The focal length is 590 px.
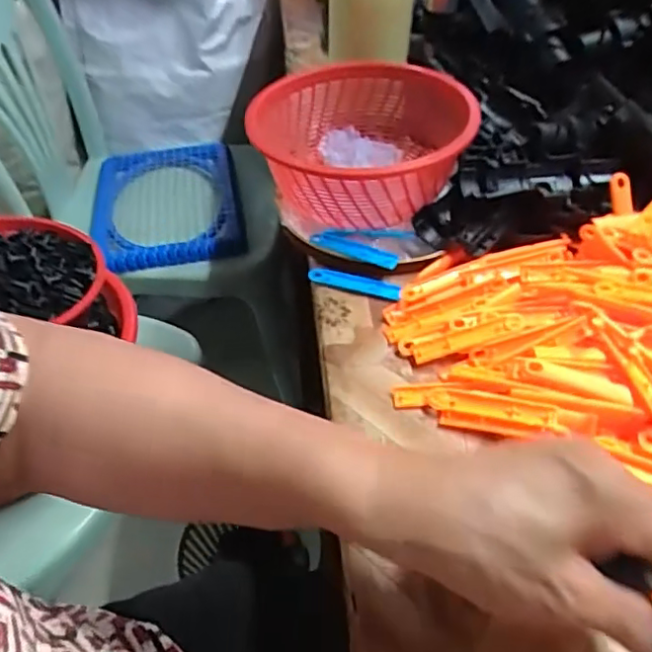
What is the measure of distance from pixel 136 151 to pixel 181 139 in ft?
0.288

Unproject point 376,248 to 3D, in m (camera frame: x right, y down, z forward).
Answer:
(0.040, -0.061, 0.462)

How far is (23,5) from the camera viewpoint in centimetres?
96.5

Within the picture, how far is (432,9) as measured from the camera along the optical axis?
0.559 metres

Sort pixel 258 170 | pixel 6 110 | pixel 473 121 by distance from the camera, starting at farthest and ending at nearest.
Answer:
1. pixel 258 170
2. pixel 6 110
3. pixel 473 121

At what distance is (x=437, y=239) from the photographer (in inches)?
18.46

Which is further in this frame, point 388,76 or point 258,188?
point 258,188

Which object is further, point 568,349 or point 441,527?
point 568,349

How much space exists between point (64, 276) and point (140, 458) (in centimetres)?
45.3

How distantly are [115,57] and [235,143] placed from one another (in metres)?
0.257

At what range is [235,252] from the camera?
3.089ft

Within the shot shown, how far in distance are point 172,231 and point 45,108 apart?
0.966 feet

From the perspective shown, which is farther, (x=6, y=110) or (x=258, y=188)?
(x=258, y=188)

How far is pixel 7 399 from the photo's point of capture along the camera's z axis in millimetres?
274

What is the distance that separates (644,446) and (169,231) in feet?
3.185

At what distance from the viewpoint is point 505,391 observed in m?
0.368

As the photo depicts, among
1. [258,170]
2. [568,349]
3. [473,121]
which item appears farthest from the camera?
[258,170]

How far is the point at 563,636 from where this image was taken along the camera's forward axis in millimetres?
279

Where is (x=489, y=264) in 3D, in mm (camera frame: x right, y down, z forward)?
(122, -46, 439)

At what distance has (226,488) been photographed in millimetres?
268

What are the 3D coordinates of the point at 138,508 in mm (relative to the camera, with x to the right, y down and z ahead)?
(-96, 94, 304)

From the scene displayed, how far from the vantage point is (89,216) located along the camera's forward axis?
1.100 m

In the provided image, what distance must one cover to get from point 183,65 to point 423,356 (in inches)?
35.04
